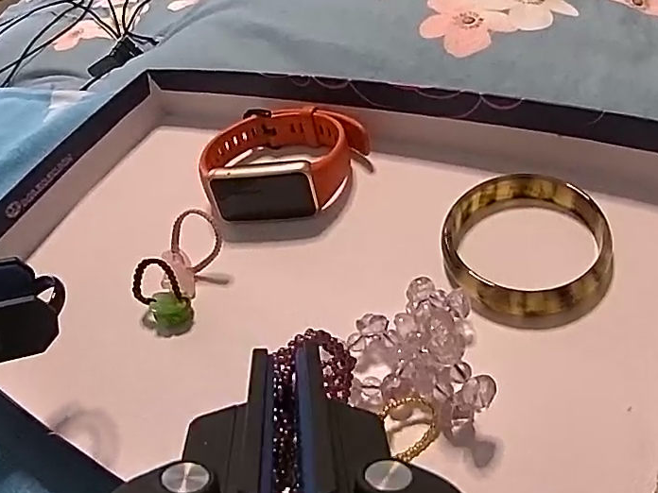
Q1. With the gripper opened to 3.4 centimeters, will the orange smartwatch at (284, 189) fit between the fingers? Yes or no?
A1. no

